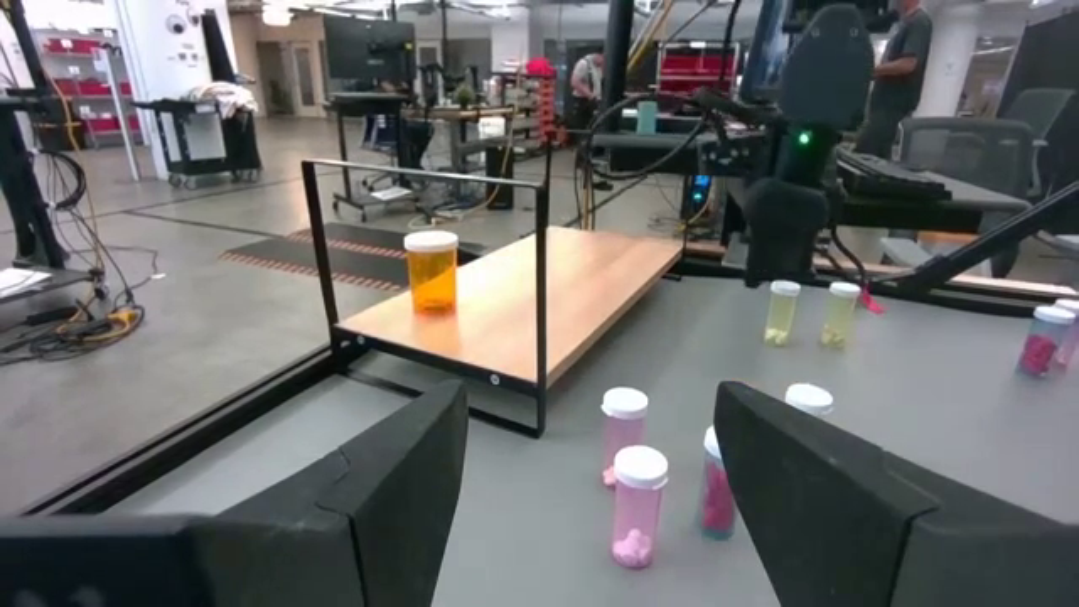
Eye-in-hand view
### How much is the width of the yellowish bottle located at column 429, row 245?
[A] 41 millimetres
[B] 24 millimetres
A

### Length of the yellowish bottle located at column 429, row 245?
[A] 73 millimetres
[B] 160 millimetres
A

### If you stretched a string from the pink bottle located at column 638, row 461 straight to the yellowish bottle located at column 429, row 245, how long would it be?
[A] 281 millimetres
[B] 147 millimetres
A

### For the pink bottle located at column 638, row 461 and the yellowish bottle located at column 429, row 245, which is farther from the camera?
[A] the pink bottle
[B] the yellowish bottle
B

